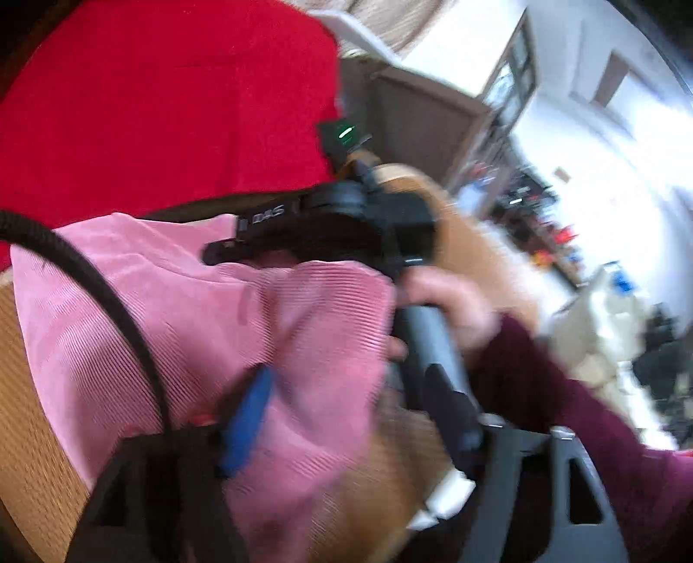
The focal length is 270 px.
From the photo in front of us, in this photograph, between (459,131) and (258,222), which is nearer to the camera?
(258,222)

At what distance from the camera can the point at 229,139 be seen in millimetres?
387

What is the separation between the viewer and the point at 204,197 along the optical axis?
0.386m

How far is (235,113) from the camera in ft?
1.243

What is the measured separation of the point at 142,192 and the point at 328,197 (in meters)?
0.356

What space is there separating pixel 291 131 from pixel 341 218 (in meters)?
0.458

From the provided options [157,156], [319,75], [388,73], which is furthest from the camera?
[388,73]

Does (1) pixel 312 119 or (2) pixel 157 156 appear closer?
(2) pixel 157 156

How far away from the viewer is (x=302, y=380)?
0.365 feet

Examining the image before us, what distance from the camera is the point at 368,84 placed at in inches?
28.42

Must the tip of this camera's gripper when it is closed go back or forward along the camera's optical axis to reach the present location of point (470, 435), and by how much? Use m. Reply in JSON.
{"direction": "back", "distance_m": 0.054}

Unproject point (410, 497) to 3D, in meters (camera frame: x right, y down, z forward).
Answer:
(0.059, 0.182, 0.186)

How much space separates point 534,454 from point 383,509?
0.169 m

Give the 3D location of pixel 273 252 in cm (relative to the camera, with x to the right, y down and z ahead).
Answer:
(-5.4, -3.4, 19.4)

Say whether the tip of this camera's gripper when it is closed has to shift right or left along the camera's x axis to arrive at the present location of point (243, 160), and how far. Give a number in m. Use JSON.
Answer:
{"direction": "left", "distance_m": 0.187}

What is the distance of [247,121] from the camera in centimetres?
40.0

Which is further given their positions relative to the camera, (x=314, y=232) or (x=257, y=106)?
(x=257, y=106)

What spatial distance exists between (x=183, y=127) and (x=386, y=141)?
703 mm

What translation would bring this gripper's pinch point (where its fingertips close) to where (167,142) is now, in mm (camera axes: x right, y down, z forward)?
(-294, -291, 181)

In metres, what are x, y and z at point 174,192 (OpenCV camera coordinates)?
(-0.280, -0.172, 0.346)

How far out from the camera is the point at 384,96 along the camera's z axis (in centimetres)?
75.0

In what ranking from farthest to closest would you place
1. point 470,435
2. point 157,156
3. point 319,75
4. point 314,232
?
point 319,75 > point 157,156 > point 314,232 > point 470,435

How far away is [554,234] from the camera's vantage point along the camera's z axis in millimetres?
3032

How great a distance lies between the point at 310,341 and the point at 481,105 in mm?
861

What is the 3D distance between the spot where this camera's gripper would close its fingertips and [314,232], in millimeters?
92

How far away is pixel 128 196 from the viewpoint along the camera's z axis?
29.1 centimetres
